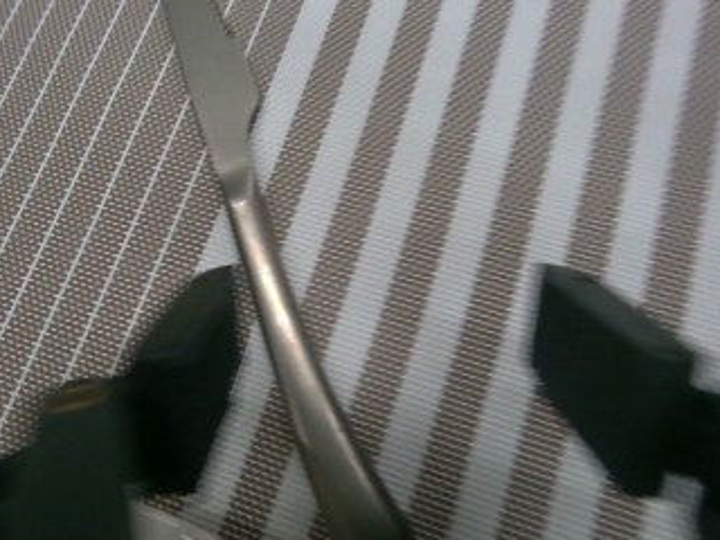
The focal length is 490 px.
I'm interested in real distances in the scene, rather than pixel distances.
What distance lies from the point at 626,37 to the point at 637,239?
0.226ft

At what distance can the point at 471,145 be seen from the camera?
154 millimetres

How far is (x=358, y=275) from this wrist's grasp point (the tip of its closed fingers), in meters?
0.033

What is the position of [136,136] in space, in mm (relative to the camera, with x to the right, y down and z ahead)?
(-74, -44, 159)

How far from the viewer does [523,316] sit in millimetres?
141

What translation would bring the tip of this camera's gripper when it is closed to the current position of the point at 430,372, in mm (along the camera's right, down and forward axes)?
(15, 22, 26)

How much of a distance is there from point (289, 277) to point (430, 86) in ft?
0.253

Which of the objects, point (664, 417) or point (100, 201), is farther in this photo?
point (100, 201)

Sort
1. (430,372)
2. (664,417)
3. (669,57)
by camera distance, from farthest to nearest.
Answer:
(669,57) → (430,372) → (664,417)

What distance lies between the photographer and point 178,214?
15.1cm

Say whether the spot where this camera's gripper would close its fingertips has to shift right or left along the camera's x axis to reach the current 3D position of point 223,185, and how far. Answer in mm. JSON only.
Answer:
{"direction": "left", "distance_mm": 47}

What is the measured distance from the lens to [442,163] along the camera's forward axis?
0.153m

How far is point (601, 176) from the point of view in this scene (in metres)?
0.151

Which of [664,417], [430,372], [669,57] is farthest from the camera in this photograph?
[669,57]

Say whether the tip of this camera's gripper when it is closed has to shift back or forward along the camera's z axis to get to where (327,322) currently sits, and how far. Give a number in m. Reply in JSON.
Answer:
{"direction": "forward", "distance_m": 0.030}

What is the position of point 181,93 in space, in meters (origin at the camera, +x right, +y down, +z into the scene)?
(-0.060, -0.060, 0.162)

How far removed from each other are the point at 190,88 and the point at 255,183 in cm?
4.3

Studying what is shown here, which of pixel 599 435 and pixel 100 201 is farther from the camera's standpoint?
pixel 100 201

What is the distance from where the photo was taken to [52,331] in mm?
144

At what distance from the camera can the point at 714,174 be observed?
0.492 ft

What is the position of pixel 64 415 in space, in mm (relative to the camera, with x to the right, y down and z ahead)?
(-37, 18, 60)

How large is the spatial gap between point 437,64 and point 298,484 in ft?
0.447

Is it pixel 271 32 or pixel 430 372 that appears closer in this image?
pixel 430 372

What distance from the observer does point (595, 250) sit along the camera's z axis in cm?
14.5

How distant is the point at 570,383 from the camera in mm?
84

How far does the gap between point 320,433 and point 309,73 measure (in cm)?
11.4

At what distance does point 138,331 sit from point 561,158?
5.46 inches
